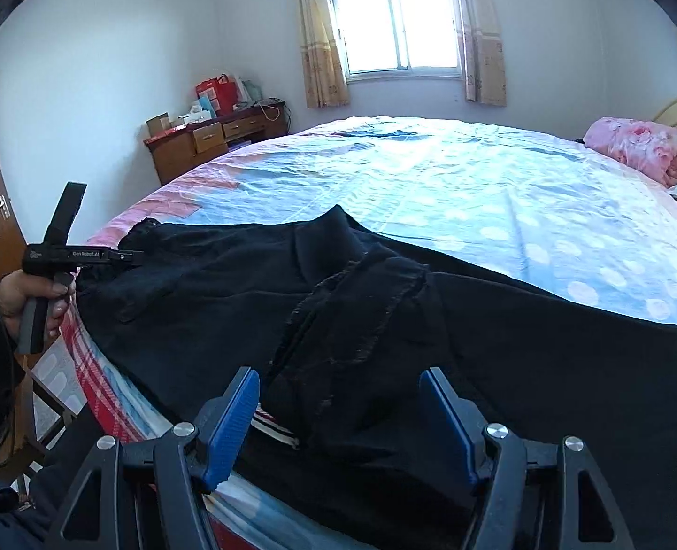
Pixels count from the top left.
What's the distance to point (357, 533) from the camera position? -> 8.5 cm
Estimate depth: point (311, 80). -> 202.8 cm
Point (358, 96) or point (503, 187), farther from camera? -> point (358, 96)
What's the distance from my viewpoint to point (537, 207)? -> 30.2 cm
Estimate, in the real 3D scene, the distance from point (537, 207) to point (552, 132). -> 209.4 cm
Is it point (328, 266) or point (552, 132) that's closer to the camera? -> point (328, 266)
